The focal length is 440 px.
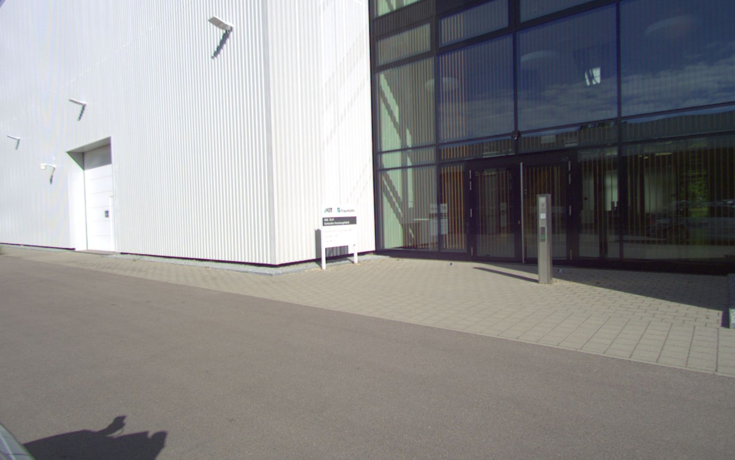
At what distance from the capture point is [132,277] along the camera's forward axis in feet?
33.4

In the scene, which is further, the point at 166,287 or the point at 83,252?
the point at 83,252

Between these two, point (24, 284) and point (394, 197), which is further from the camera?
point (394, 197)

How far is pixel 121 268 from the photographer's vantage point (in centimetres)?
1188

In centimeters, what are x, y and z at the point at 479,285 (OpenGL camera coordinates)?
(193, -92, -765)

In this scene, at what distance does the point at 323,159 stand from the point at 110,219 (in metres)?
11.4

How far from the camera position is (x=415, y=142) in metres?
14.9

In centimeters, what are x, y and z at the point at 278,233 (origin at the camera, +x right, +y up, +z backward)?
(-208, -8, -1011)

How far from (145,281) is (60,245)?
1414 cm

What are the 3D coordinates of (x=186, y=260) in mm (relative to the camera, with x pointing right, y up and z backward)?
(-5471, -878, -12888)

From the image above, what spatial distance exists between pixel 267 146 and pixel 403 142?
563 centimetres

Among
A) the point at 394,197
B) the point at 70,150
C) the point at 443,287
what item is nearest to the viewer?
the point at 443,287

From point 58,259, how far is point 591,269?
17.4 meters

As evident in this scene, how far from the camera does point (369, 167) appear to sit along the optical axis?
12.8 m

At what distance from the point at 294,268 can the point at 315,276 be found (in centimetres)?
122

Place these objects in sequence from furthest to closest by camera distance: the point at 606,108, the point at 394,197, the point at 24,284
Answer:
the point at 394,197 → the point at 24,284 → the point at 606,108

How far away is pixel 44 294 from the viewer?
829 centimetres

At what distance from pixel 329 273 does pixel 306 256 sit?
57.1 inches

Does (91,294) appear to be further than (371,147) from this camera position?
No

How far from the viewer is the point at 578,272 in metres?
8.83

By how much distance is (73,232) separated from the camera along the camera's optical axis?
19072mm

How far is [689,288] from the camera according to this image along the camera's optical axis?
22.5 feet

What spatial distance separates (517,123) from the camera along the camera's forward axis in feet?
33.4
